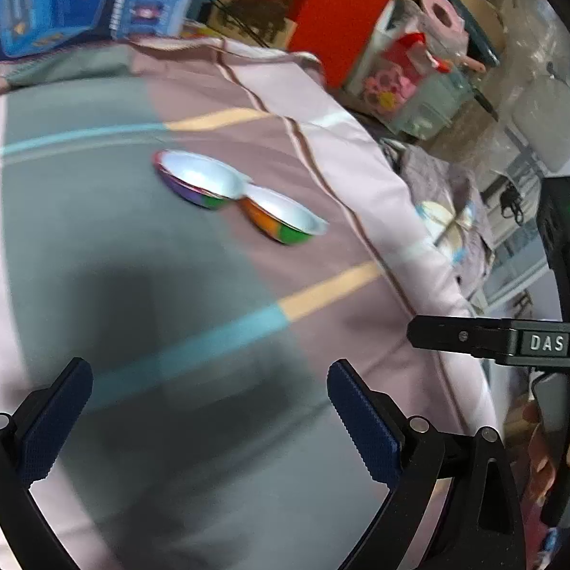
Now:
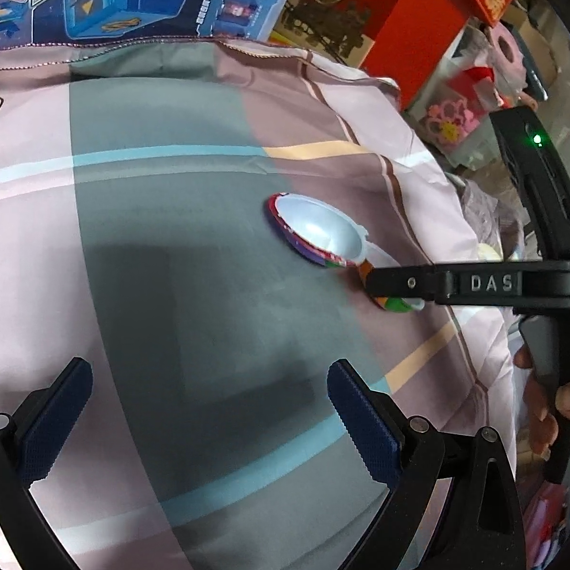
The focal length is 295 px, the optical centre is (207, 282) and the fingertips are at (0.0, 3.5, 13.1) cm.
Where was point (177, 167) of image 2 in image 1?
[82, 145]
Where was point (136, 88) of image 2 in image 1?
[59, 90]
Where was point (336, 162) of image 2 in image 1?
[238, 128]
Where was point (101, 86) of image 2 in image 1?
[32, 92]
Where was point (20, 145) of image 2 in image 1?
out of view
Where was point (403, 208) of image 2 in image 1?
[313, 161]
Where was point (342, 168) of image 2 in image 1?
[244, 132]
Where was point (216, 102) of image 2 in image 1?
[127, 92]
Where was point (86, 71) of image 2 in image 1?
[20, 82]
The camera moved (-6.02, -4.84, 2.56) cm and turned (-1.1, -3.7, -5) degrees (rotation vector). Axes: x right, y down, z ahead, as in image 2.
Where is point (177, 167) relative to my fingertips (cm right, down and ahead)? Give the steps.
Same point in image 1: (82, 145)
Lens distortion: too large to triangulate
Depth by eye ≈ 19.3 cm
Right of the camera ≈ -2.1 cm
Down from the camera ≈ -8.0 cm
Offset = (right, down, depth) - fingertips = (-2.1, -8.0, 19.3) - (0.0, 3.5, 13.1) = (-2.1, -11.5, 6.2) cm
If I closed now, would that point be between the fingertips? no
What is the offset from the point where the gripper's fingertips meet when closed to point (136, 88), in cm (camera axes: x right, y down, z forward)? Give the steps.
Same point in image 1: (59, 90)
Lens distortion: too large to triangulate
Depth by eye ≈ 21.4 cm
Right of the camera ≈ -6.3 cm
Down from the camera ≈ -17.1 cm
Offset = (right, down, depth) - fingertips = (-6.3, -17.1, 21.4) - (0.0, 3.5, 13.1) = (-6.3, -20.6, 8.3) cm
If I closed now, would that point be between the fingertips? no
